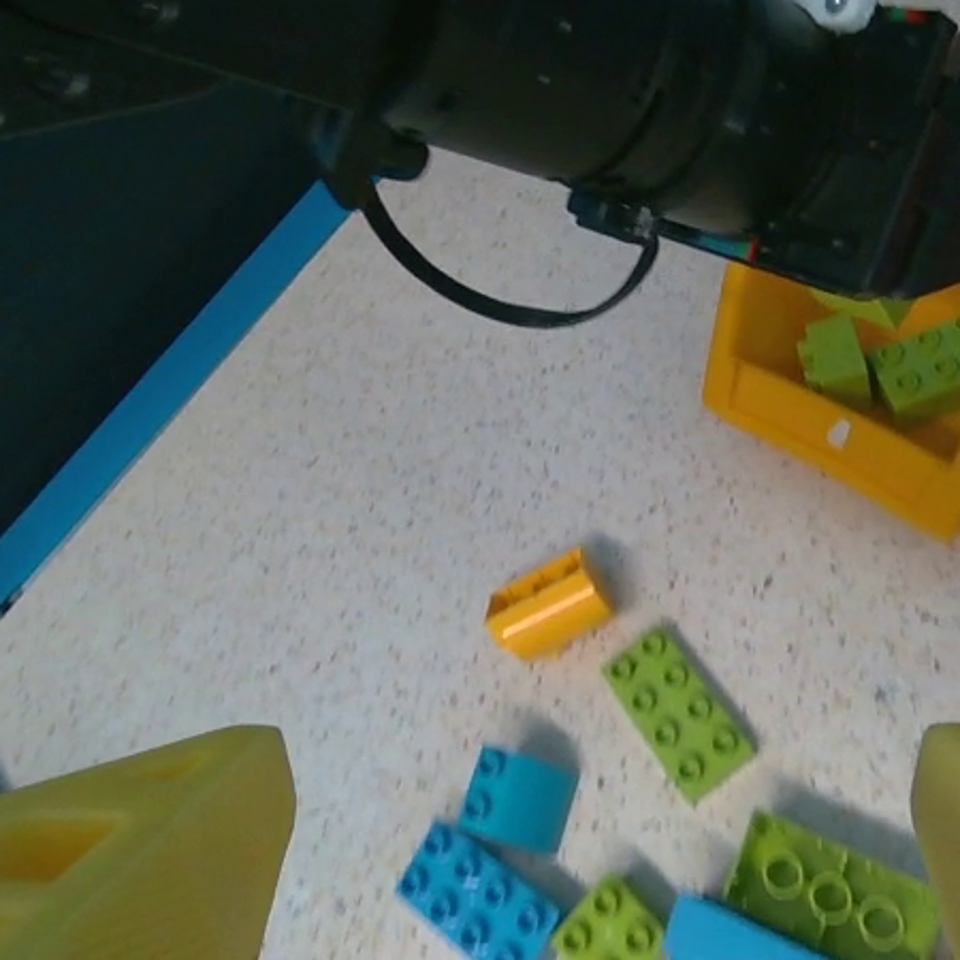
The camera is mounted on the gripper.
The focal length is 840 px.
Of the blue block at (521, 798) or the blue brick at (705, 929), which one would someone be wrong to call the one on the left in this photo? the blue brick
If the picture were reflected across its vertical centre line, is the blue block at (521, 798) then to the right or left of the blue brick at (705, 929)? right
